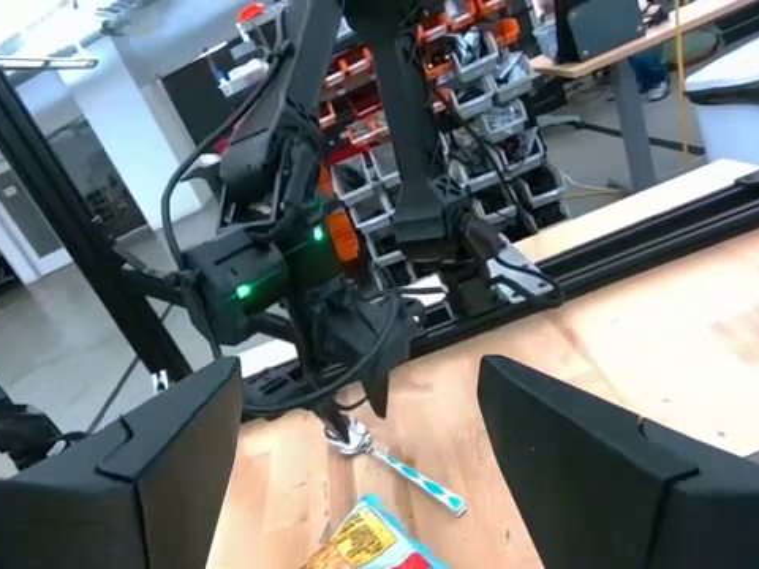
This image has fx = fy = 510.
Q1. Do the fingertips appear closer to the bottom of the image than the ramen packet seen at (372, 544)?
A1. no

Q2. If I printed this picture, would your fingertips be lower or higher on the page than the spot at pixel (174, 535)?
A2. higher

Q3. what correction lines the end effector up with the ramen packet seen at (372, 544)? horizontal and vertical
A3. 0.03 metres right, 0.24 metres down

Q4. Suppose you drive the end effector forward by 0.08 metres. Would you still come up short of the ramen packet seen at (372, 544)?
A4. yes

